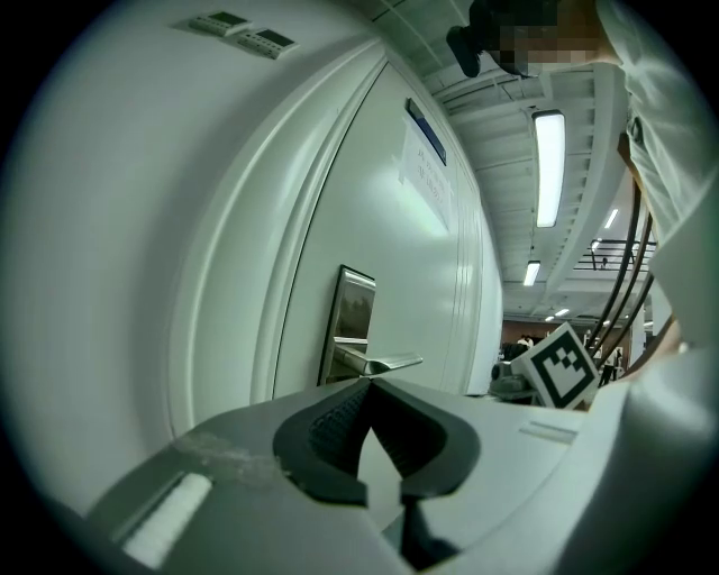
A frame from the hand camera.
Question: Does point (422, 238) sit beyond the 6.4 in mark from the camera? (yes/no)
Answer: Yes.

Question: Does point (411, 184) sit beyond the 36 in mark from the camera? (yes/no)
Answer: No.

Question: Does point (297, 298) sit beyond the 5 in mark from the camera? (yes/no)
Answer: Yes.

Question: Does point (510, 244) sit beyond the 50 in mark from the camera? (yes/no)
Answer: Yes.

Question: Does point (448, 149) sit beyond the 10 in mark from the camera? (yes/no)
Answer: Yes.

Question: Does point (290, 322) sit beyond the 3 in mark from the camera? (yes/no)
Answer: Yes.

